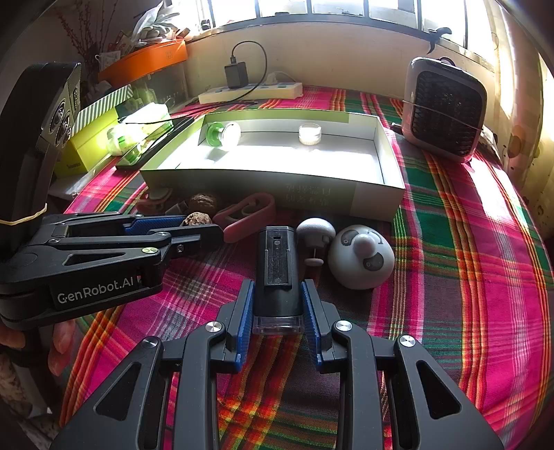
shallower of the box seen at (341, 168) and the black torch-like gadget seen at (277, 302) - the black torch-like gadget
